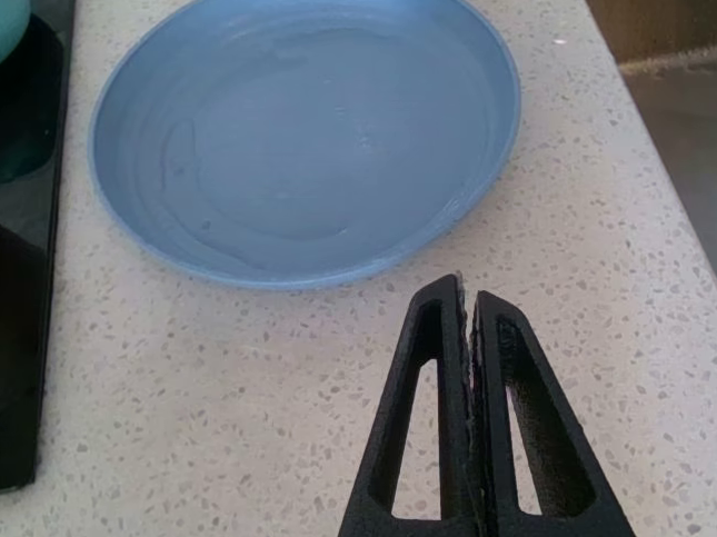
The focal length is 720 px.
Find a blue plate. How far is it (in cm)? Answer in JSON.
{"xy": [307, 111], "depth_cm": 36.2}
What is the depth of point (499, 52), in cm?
34.4
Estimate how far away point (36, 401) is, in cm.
29.3
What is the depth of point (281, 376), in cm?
29.5
